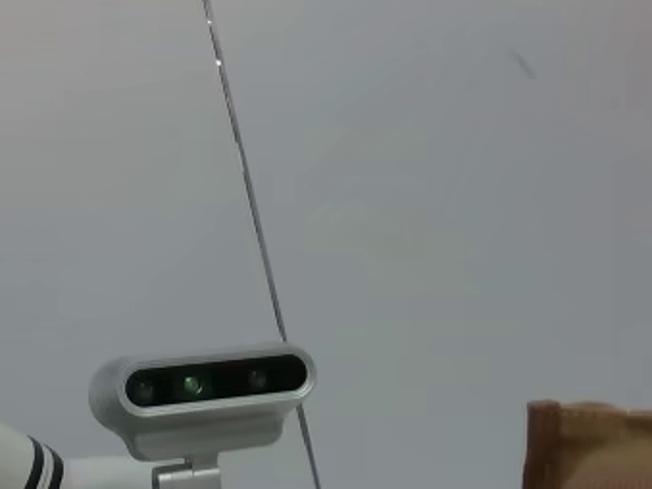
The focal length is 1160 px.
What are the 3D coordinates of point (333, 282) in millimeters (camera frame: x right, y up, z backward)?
(6, -31, -961)

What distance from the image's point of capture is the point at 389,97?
979 mm

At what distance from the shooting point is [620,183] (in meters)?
1.016

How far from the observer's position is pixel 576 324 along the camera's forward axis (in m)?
1.004

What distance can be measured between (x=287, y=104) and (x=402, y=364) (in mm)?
235

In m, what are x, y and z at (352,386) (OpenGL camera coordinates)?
(0.023, -0.118, -0.962)

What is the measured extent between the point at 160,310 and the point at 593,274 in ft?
1.222

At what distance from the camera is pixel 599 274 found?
3.311 ft

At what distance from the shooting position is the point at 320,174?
96.3 centimetres

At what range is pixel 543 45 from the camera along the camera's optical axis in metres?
1.008

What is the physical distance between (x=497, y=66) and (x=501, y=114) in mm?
40

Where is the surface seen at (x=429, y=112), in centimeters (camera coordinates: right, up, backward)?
(8.7, 11.0, -98.5)

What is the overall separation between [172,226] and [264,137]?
0.343 ft

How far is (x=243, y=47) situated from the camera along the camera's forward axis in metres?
0.956

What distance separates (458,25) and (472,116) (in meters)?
0.076

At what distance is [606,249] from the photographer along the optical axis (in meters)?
1.011

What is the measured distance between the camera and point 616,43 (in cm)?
102.1

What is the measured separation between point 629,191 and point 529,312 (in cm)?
13.7
